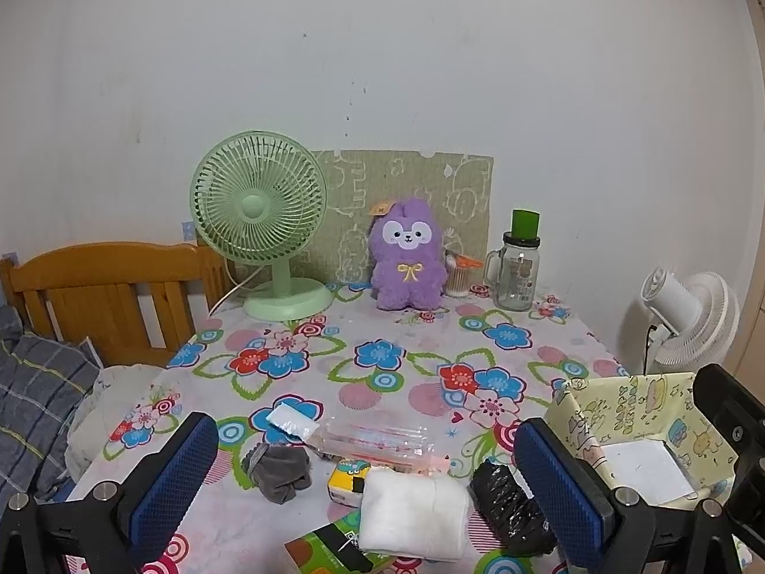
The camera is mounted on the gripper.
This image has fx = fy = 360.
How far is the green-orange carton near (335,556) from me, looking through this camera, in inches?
8.7 inches
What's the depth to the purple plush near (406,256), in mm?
645 millimeters
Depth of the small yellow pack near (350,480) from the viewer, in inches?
11.6 inches
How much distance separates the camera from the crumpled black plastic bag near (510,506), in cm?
25.2 centimeters
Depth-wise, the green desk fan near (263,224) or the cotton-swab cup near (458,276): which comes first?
the green desk fan
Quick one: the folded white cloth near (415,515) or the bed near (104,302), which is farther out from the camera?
the bed
